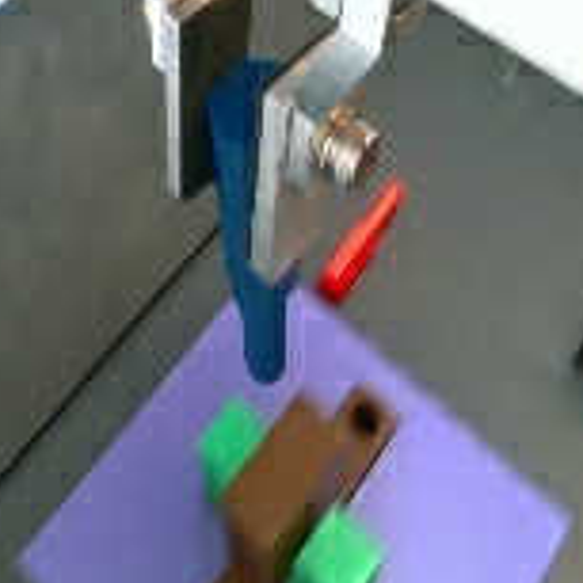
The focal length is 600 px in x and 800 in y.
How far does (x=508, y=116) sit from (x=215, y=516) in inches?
16.01

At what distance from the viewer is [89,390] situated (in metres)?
0.452

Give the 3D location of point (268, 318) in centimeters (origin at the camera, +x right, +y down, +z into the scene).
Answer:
(-0.7, 0.6, 16.9)

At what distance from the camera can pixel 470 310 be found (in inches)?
19.27

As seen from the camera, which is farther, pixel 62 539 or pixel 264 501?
pixel 62 539

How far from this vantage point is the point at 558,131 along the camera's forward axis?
581 mm

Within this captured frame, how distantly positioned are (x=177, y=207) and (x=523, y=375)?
28.5cm

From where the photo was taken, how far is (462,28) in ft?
2.140

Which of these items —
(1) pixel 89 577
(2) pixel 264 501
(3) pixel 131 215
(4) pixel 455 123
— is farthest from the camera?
(4) pixel 455 123

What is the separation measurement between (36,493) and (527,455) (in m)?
0.349

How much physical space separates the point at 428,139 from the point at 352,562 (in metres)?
0.365

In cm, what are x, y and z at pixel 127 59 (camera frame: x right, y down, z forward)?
(-13.2, -14.0, 47.1)

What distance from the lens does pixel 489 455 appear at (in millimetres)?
374

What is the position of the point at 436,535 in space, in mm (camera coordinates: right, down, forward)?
(81, 105, 351)

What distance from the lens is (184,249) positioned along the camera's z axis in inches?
19.82

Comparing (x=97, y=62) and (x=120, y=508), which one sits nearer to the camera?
(x=120, y=508)

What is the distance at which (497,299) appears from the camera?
0.495 meters

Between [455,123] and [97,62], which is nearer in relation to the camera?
[97,62]

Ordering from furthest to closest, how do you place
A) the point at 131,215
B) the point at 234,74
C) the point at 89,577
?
1. the point at 131,215
2. the point at 89,577
3. the point at 234,74

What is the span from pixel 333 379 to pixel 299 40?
28.0 centimetres

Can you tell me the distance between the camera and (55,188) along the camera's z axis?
0.438 meters

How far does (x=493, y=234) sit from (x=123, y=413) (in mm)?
322

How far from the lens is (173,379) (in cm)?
39.6
